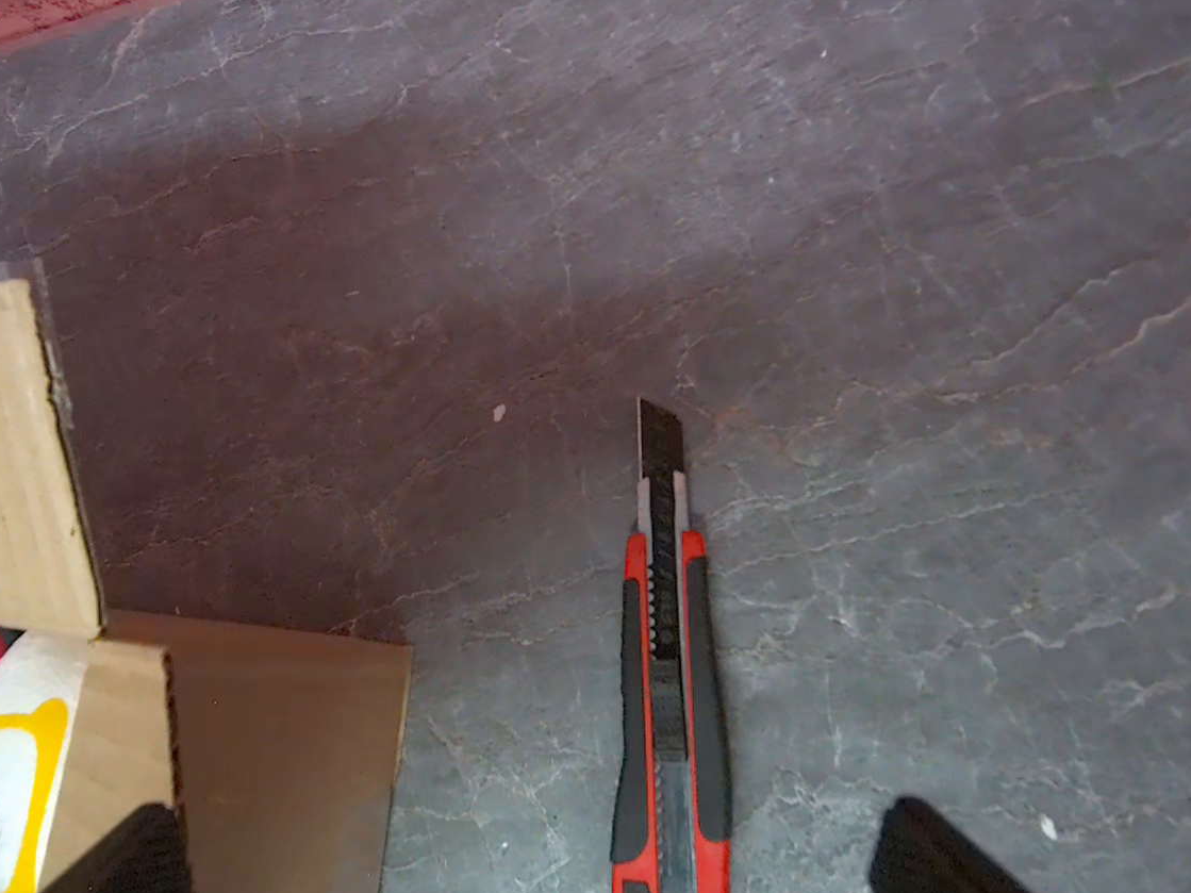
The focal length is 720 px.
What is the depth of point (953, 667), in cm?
24.6
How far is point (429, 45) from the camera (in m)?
0.381
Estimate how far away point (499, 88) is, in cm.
36.1
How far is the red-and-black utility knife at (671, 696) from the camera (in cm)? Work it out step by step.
True size ≈ 3.4 cm
Edge pixels: (621, 695), (720, 697)
Apparent size = √((720 - 621)² + (697 - 695)²) = 99 px
Depth = focal length × true size / apparent size = 720 × 3.4 / 99 = 24.7 cm
